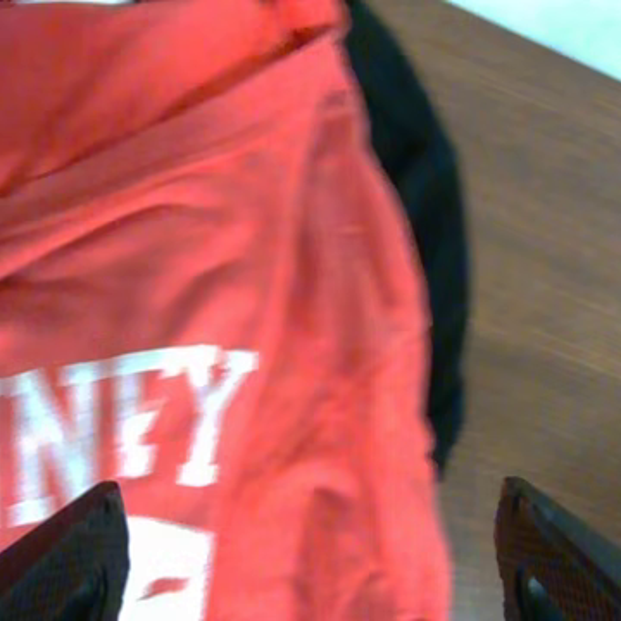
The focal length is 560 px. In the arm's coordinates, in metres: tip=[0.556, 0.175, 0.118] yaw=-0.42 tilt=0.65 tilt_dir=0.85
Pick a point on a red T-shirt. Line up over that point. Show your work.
Red T-shirt: pixel (94, 292)
Going straight down, the gripper lands at: (248, 457)
Gap right in the picture: about -0.050 m
Gap up in the picture: about 0.049 m
Picture right, in the arm's axes = (cos(yaw), sin(yaw)) = (cos(-0.42), sin(-0.42)) = (0.913, -0.408)
Picture up, in the arm's axes = (-sin(yaw), cos(yaw)) = (0.408, 0.913)
Move = gap right * picture right + gap up * picture up = -0.050 * (0.913, -0.408) + 0.049 * (0.408, 0.913) = (-0.026, 0.065) m
New position = tip + move = (0.556, 0.175) + (-0.026, 0.065) = (0.530, 0.240) m
Distance to move = sqrt((-0.026)^2 + 0.065^2) = 0.070 m
Lined up already (within 0.02 m)? 0.070 >= 0.02, so no
